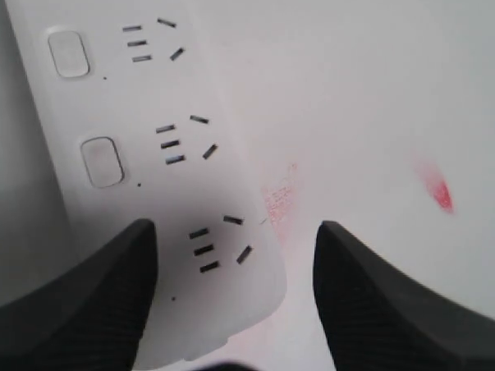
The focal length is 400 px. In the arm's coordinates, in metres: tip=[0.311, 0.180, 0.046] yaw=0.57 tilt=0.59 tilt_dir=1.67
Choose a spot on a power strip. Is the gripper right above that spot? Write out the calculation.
Power strip: pixel (142, 145)
Where the gripper would land: (209, 261)
Error right in the picture ≈ -0.027 m
Error up in the picture ≈ 0.042 m
Picture right, in the arm's axes = (cos(yaw), sin(yaw)) = (cos(0.57), sin(0.57)) = (0.842, 0.540)
Picture up, in the arm's axes = (-sin(yaw), cos(yaw)) = (-0.540, 0.842)
Move = error right × picture right + error up × picture up = -0.027 × (0.842, 0.540) + 0.042 × (-0.540, 0.842) = (-0.045, 0.021) m
Target = tip + move = (0.311, 0.180) + (-0.045, 0.021) = (0.266, 0.201) m
Length of the move = √((-0.045)² + 0.021²) = 0.050 m
Lined up (within 0.02 m)? 0.050 ≥ 0.02, so no
